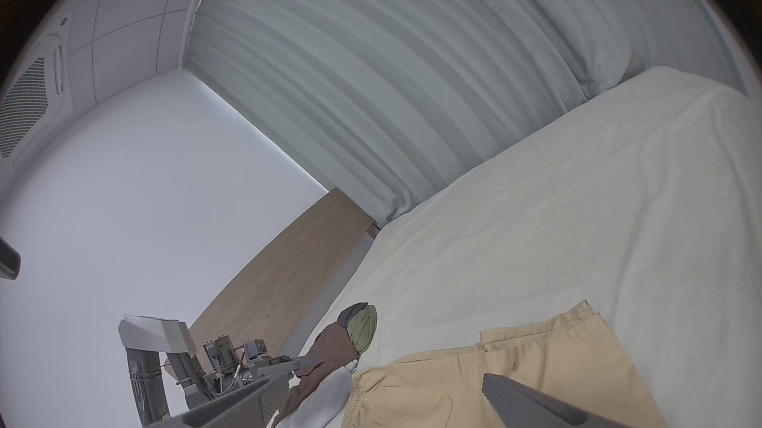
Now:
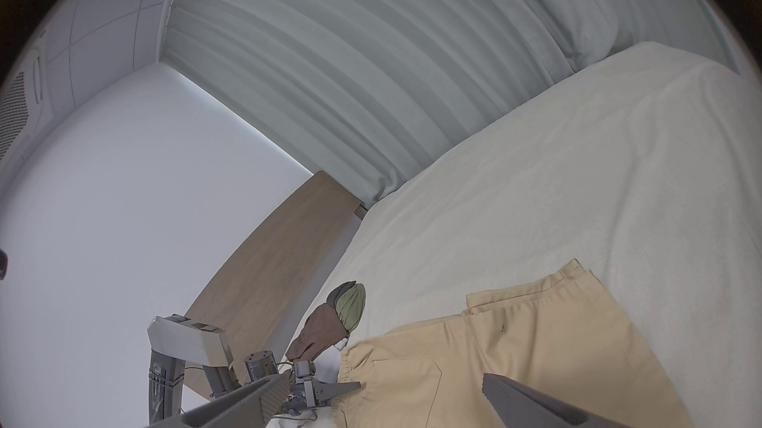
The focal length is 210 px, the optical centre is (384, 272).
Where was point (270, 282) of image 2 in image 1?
[280, 296]
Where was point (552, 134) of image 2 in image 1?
[566, 166]
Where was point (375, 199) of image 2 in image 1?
[388, 219]
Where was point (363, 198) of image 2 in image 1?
[376, 217]
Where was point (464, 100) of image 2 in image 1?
[479, 126]
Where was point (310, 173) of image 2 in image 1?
[325, 189]
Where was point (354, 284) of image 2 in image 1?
[366, 305]
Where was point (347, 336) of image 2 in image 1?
[357, 358]
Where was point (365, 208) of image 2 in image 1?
[377, 227]
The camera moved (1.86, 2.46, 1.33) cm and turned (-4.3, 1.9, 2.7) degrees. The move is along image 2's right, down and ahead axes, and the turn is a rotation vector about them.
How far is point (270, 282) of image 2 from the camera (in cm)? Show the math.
Same point in image 1: (280, 296)
Lens distortion: too large to triangulate
Estimated depth ≈ 99.6 cm
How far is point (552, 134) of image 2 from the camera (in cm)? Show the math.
Same point in image 1: (566, 166)
Lens distortion: too large to triangulate
Estimated depth ≈ 39.2 cm
